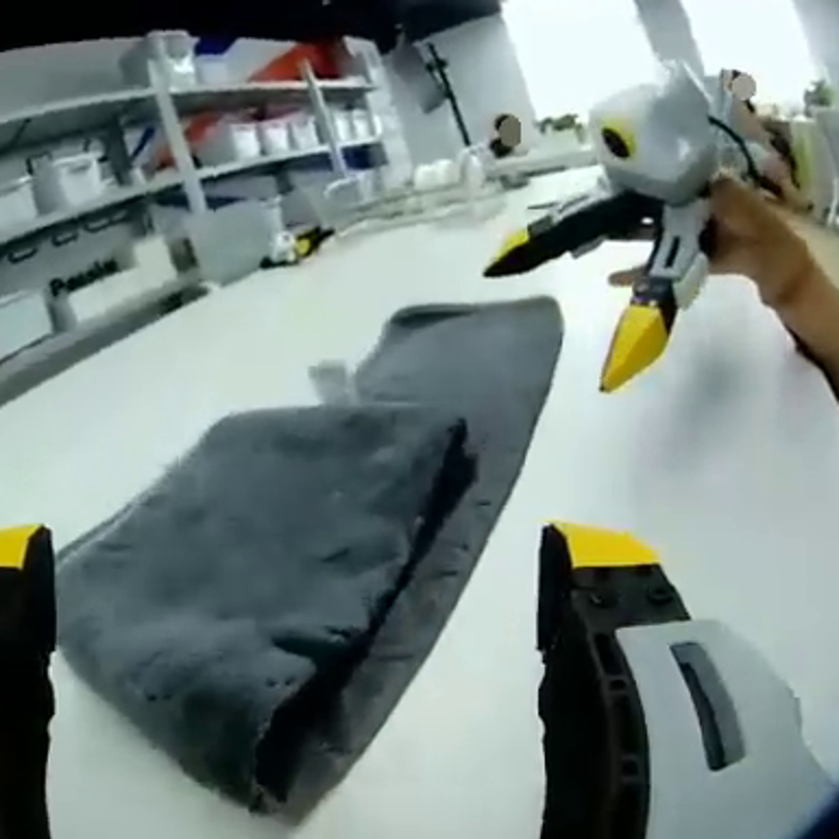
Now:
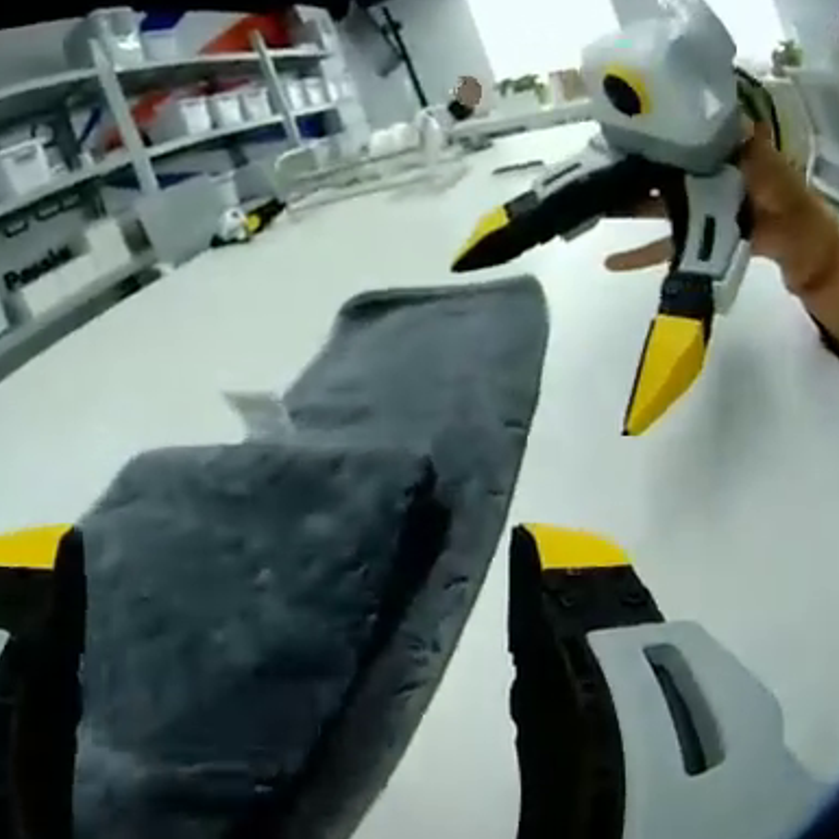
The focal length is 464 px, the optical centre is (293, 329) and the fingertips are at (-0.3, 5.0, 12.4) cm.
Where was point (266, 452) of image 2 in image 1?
[337, 411]
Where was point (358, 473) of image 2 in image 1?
[406, 424]
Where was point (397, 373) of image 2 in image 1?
[438, 368]
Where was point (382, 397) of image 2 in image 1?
[425, 386]
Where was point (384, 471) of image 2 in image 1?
[427, 421]
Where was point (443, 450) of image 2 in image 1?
[473, 419]
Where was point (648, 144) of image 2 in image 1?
[638, 181]
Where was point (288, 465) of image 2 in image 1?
[354, 419]
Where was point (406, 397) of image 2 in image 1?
[444, 385]
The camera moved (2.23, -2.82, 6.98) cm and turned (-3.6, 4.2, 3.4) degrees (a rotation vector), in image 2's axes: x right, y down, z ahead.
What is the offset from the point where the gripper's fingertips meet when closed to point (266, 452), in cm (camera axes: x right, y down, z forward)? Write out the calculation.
Same point in image 1: (337, 411)
Lens distortion: small
Corrected for the turn = (337, 411) rotated by (3.6, -4.2, -3.4) degrees = (306, 379)
Disparity in y = 379 − 452 = -73 px
Pixels from centre = 379 − 329 = 50 px
Depth = (focal length × move down − pixels from centre × move ahead) / disparity = (464 × (-2.82) − 50 × 6.98) / (-73) = (-1308.48 − 349) / (-73) = -1657.48 / (-73) = 22.7 cm
Right of the camera ≈ -1.3 cm
Down from the camera ≈ 6.2 cm
Offset = (right, down, depth) − fingertips = (-1.3, 6.2, 22.7) − (-0.3, 5.0, 12.4) = (-1.0, 1.2, 10.3) cm
Between the fingers? no
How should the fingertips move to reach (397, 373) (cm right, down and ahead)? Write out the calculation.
Same point in image 1: (438, 368)
Lens distortion: small
Corrected for the turn = (438, 368) rotated by (3.6, -4.2, -3.4) degrees = (402, 331)
Disparity in y = 331 − 373 = -42 px
Pixels from centre = 331 − 329 = 2 px
Depth = (focal length × move down − pixels from centre × move ahead) / disparity = (464 × (-2.82) − 2 × 6.98) / (-42) = (-1308.48 − 13.96) / (-42) = -1322.44 / (-42) = 31.5 cm
Right of the camera ≈ 7.2 cm
Down from the camera ≈ 3.1 cm
Offset = (right, down, depth) − fingertips = (7.2, 3.1, 31.5) − (-0.3, 5.0, 12.4) = (7.5, -1.9, 19.1) cm
Between the fingers? no
